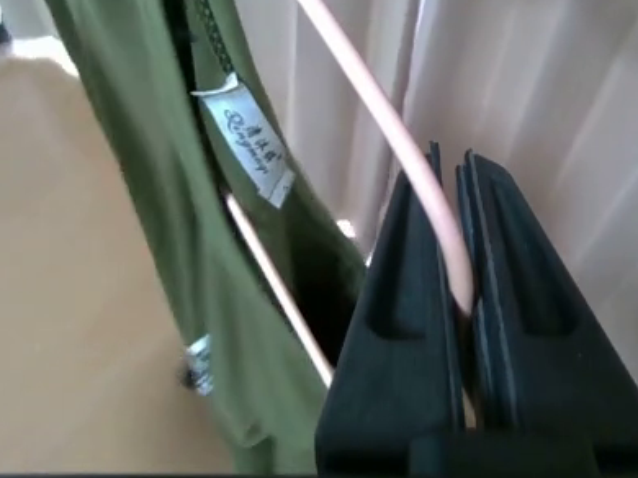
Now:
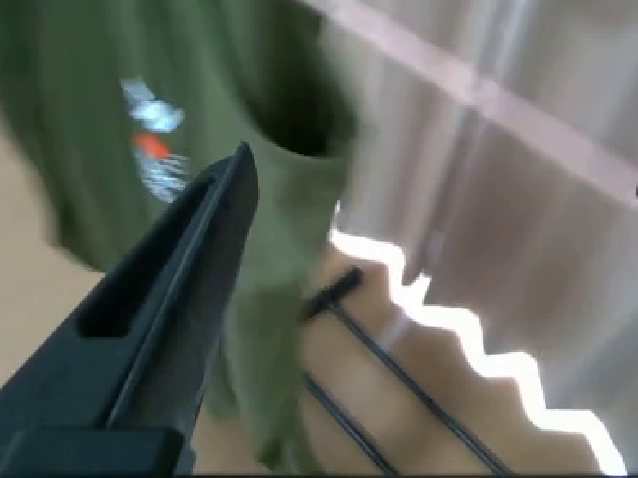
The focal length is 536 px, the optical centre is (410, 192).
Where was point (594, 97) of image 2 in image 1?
[523, 63]
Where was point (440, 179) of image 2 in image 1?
[380, 155]
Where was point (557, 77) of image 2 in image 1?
[483, 46]
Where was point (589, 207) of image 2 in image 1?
[530, 170]
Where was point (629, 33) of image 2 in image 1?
out of view
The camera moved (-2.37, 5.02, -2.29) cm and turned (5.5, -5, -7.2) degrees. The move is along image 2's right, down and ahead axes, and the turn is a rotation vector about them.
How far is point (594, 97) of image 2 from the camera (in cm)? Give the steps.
Same point in image 1: (523, 63)
Lens distortion: small
Corrected for the turn = (523, 63) rotated by (-5.5, 5, 7.2) degrees = (583, 132)
Shift in y = 132 - 97 = 35 px
Pixels from centre = 132 - 192 = -60 px
Depth = (focal length * move down - pixels from centre * move ahead) / shift = (536 * 5.02 - (-60) * (-2.29)) / 35 = (2690.72 - 137.4) / 35 = 2553.32 / 35 = 73.0 cm
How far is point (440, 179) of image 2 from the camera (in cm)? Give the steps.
Same point in image 1: (380, 155)
Lens distortion: small
Corrected for the turn = (380, 155) rotated by (-5.5, 5, 7.2) degrees = (428, 206)
Shift in y = 206 - 179 = 27 px
Pixels from centre = 206 - 192 = 14 px
Depth = (focal length * move down - pixels from centre * move ahead) / shift = (536 * 5.02 - 14 * (-2.29)) / 27 = (2690.72 - (-32.06)) / 27 = 2722.78 / 27 = 100.8 cm
